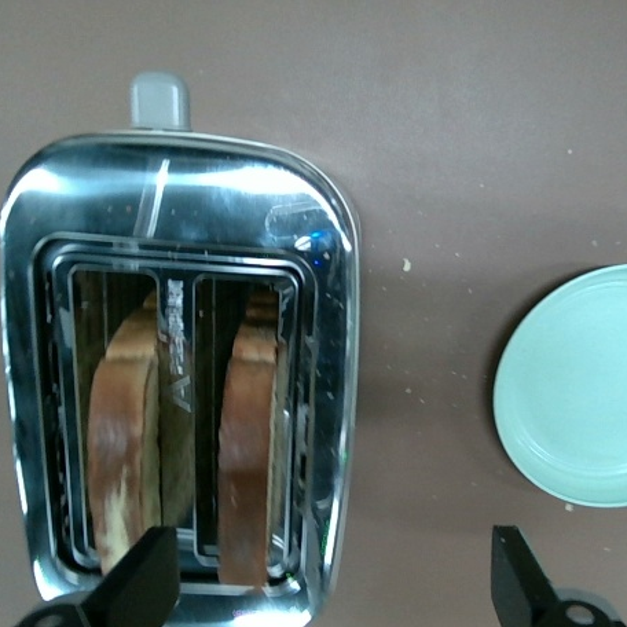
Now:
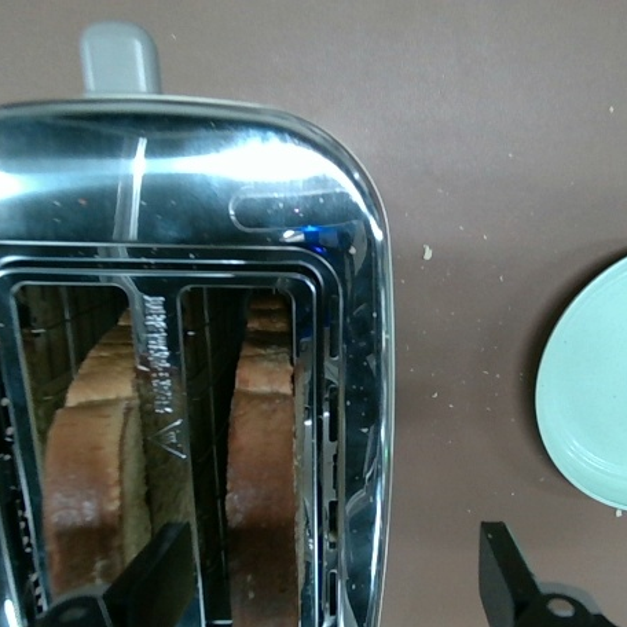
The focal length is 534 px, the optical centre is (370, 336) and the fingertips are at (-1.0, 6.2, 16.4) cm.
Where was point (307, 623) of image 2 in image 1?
[275, 552]
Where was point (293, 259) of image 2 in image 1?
[282, 259]
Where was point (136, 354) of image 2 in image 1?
[159, 325]
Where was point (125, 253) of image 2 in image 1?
[156, 248]
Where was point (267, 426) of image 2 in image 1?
[254, 382]
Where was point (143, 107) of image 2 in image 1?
[177, 142]
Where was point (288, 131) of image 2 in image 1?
[283, 165]
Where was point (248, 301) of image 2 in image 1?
[248, 295]
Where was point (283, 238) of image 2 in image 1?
[275, 243]
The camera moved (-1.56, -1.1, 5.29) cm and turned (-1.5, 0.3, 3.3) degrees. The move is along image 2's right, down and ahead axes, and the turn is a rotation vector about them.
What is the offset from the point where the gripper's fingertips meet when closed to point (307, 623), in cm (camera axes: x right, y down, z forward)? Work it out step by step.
In image 1: (275, 552)
Lens distortion: small
With the camera's turn undone = (275, 552) rotated by (1.5, -0.3, -3.3) degrees = (285, 541)
Disparity in y = 541 − 623 = -82 px
Pixels from centre = 541 − 336 = 205 px
Depth = (focal length × move down − pixels from centre × move ahead) ÷ disparity = (534 × (-1.1) − 205 × 5.29) ÷ (-82) = (-587.4 − 1084.45) ÷ (-82) = -1671.85 ÷ (-82) = 20.4 cm
Right of the camera = (x − centre x) × depth ÷ focal length = (307 − 370) × 20.4 ÷ 534 = -2.4 cm
Down from the camera = (y − centre y) × depth ÷ focal length = (623 − 336) × 20.4 ÷ 534 = 11.0 cm
Offset = (right, down, depth) − fingertips = (-2.4, 11.0, 20.4) − (-1.0, 6.2, 16.4) = (-1.4, 4.8, 4.0) cm
Is that point where the fingertips would close? no
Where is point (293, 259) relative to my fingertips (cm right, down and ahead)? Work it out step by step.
In image 1: (282, 259)
Lens distortion: small
With the camera's turn undone = (282, 259) rotated by (1.5, -0.3, -3.3) degrees = (274, 250)
Disparity in x = 274 − 293 = -19 px
Pixels from centre = 274 − 370 = -96 px
Depth = (focal length × move right − pixels from centre × move ahead) ÷ disparity = (534 × (-1.56) − (-96) × 5.29) ÷ (-19) = (-833.04 − (-507.84)) ÷ (-19) = -325.2 ÷ (-19) = 17.1 cm
Right of the camera = (x − centre x) × depth ÷ focal length = (293 − 370) × 17.1 ÷ 534 = -2.5 cm
Down from the camera = (y − centre y) × depth ÷ focal length = (259 − 336) × 17.1 ÷ 534 = -2.5 cm
Offset = (right, down, depth) − fingertips = (-2.5, -2.5, 17.1) − (-1.0, 6.2, 16.4) = (-1.5, -8.7, 0.7) cm
Is that point where the fingertips would close? no
